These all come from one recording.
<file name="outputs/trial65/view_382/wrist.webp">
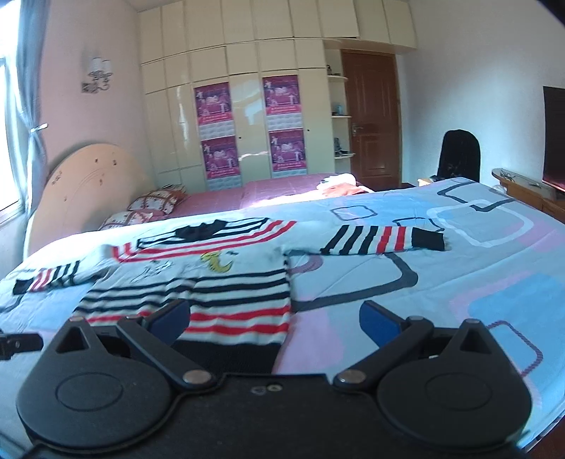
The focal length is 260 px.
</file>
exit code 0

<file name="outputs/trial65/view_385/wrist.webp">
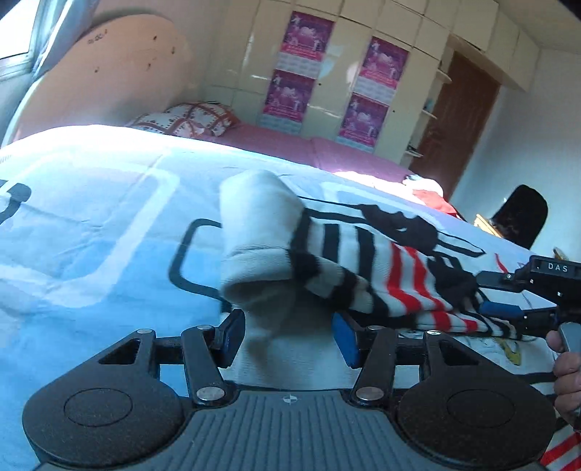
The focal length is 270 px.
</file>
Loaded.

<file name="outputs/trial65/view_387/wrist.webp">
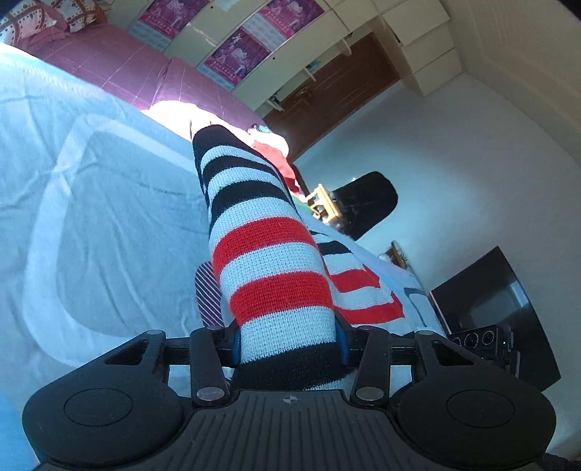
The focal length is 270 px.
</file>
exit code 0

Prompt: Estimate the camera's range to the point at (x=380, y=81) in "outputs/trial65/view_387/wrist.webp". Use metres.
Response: approximately 2.88 m

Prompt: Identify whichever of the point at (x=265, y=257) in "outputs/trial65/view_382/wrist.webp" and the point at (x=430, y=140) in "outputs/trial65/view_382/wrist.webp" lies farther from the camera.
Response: the point at (x=430, y=140) in "outputs/trial65/view_382/wrist.webp"

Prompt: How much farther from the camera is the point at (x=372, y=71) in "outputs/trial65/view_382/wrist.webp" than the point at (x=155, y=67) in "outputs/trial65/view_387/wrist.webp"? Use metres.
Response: 1.83 m

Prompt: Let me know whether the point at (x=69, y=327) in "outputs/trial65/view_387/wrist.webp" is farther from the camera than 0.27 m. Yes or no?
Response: no

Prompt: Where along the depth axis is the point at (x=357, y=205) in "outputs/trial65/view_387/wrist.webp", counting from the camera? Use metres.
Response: approximately 2.78 m

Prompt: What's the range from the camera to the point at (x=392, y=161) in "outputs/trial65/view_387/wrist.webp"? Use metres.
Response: approximately 2.82 m

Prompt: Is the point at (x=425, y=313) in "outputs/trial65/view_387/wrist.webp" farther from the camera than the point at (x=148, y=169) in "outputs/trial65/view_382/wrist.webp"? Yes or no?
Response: no

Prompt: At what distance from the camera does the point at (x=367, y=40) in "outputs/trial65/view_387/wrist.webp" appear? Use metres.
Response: approximately 2.34 m

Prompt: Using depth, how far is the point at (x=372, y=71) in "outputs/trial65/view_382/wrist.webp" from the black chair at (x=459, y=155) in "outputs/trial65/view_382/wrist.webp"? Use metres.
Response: approximately 1.71 m

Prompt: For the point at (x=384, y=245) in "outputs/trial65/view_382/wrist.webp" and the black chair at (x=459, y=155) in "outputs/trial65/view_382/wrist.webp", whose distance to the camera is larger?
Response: the black chair at (x=459, y=155) in "outputs/trial65/view_382/wrist.webp"

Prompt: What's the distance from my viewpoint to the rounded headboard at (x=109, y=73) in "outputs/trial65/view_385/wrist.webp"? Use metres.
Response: approximately 0.75 m

